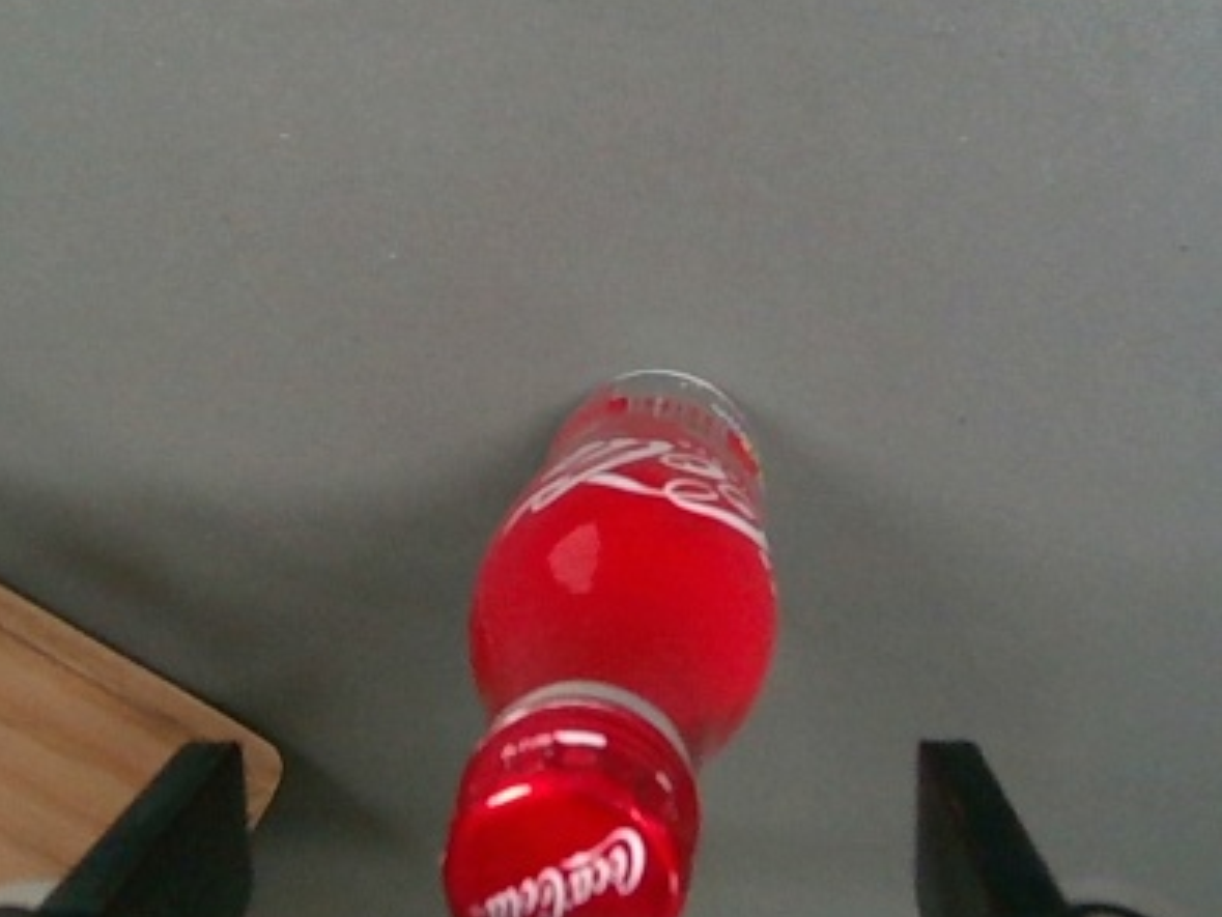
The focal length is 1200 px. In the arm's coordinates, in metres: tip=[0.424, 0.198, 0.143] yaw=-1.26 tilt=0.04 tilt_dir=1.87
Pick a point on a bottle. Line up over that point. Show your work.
Bottle: pixel (623, 589)
Where the gripper would land: (567, 770)
Offset right in the image ≈ 0.006 m
Offset up in the image ≈ 0.015 m
Image right, in the arm's axes = (cos(yaw), sin(yaw)) = (cos(-1.26), sin(-1.26)) = (0.306, -0.952)
Image up, in the arm's axes = (-sin(yaw), cos(yaw)) = (0.952, 0.306)
Move = offset right × image right + offset up × image up = 0.006 × (0.306, -0.952) + 0.015 × (0.952, 0.306) = (0.016, -0.001) m
Goal = tip + move = (0.424, 0.198) + (0.016, -0.001) = (0.440, 0.197) m
Distance to move = √(0.016² + (-0.001)²) = 0.016 m
Lined up before the move (within 0.02 m)? 0.016 < 0.02, so yes
